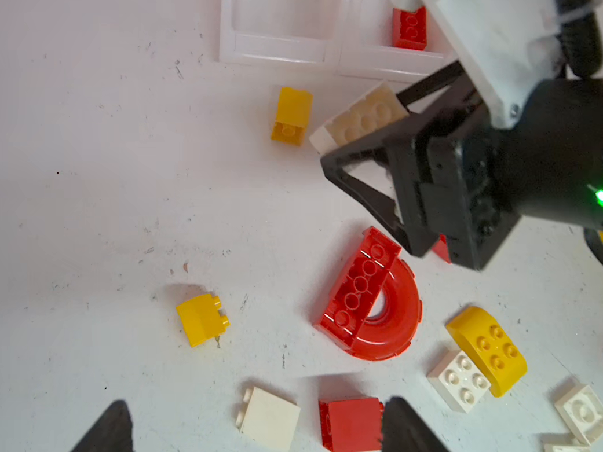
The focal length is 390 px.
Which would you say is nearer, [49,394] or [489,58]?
[489,58]

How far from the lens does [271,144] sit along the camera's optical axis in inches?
15.18

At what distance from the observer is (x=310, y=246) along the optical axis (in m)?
0.361

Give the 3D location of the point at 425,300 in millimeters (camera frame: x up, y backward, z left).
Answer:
(-61, -369, -107)

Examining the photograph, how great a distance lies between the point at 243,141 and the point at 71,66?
194 millimetres

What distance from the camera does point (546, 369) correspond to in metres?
0.372

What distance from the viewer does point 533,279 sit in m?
0.398

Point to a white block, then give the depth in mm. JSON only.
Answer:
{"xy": [270, 418], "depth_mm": 295}

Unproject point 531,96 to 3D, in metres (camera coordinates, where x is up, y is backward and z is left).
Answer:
(0.052, -0.175, -0.095)

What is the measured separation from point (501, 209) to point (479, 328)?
0.638 ft

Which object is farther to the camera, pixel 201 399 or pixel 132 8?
pixel 132 8

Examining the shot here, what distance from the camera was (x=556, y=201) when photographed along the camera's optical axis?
17.4cm

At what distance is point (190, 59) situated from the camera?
15.67 inches

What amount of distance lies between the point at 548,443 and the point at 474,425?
61mm

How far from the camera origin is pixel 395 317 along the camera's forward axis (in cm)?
35.1

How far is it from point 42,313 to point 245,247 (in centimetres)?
17.4

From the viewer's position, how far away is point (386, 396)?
1.101 feet

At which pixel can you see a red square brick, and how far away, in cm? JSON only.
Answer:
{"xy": [351, 424], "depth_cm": 29.2}
